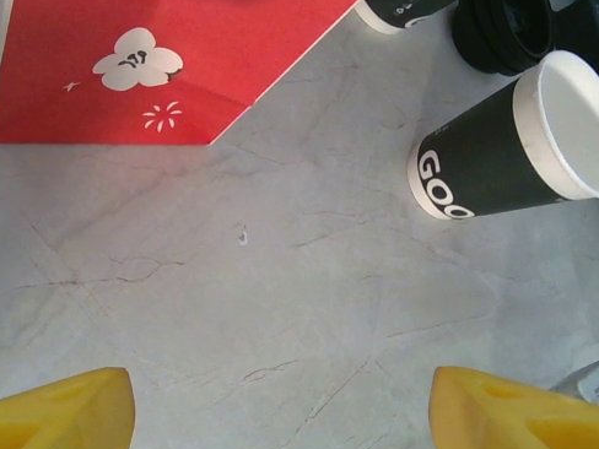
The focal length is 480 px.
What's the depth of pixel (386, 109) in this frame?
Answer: I'd say 34.9 centimeters.
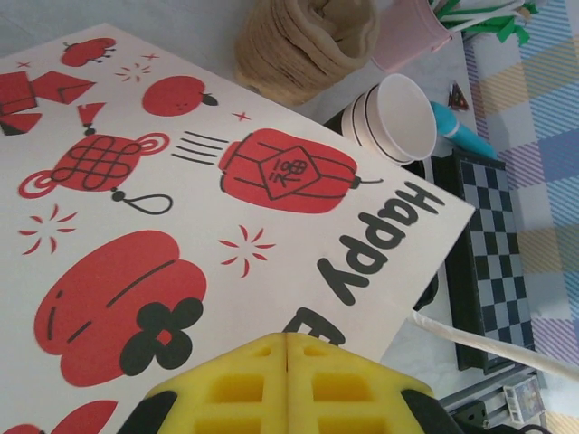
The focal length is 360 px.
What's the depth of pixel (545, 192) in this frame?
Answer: I'd say 69.4 centimeters.
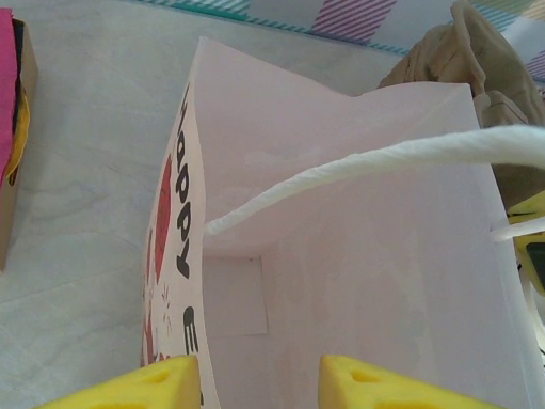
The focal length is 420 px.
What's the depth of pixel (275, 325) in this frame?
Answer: I'd say 36.2 centimeters.
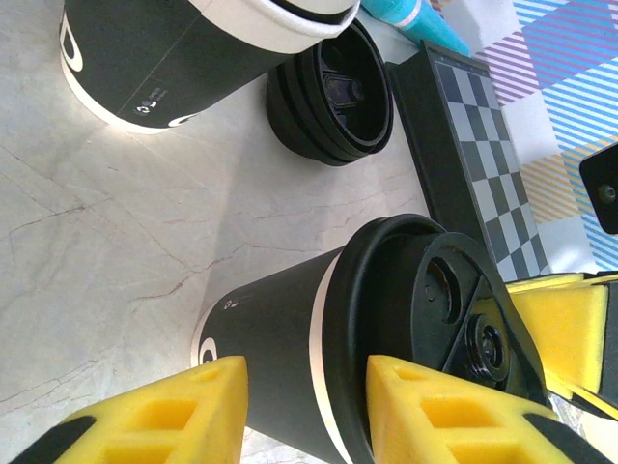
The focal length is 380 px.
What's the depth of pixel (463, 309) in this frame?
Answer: I'd say 10.9 centimeters.
